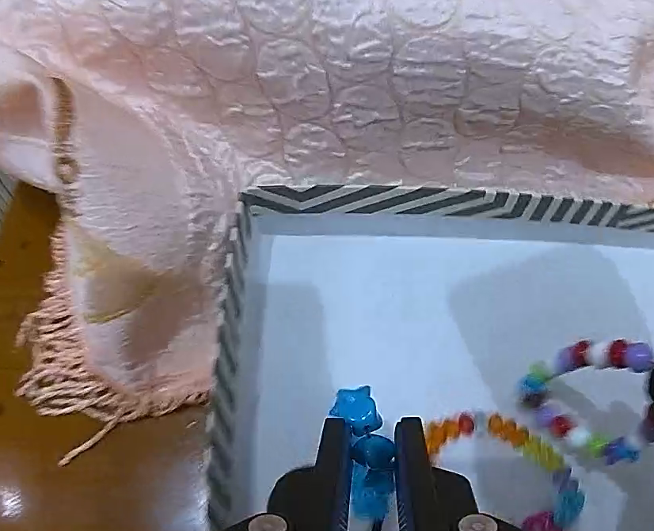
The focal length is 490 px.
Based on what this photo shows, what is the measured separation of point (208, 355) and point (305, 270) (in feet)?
0.191

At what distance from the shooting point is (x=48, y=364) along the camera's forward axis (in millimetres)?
206

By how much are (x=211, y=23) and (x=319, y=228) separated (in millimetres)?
104

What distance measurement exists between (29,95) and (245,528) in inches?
6.48

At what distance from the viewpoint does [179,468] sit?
0.189m

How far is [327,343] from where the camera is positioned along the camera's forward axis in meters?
0.207

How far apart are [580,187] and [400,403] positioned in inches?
6.63

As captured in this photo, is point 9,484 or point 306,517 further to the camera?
point 9,484

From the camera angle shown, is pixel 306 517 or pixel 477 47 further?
pixel 477 47

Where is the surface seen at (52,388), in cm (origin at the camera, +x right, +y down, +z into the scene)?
(-13.4, 5.5, 20.3)

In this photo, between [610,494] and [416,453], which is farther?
[610,494]

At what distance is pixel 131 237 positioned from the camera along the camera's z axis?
0.577 feet

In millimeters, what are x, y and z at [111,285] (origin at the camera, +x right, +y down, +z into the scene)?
(-84, 6, 176)

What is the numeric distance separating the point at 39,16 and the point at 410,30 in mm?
159

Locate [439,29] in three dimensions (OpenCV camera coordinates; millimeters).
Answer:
(40, -91, 167)

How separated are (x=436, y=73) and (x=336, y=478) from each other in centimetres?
15.6

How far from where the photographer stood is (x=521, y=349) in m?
0.205

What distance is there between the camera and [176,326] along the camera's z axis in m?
0.200

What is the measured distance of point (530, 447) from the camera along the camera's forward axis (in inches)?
7.17

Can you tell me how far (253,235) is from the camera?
0.213m

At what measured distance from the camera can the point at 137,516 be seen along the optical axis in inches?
6.99
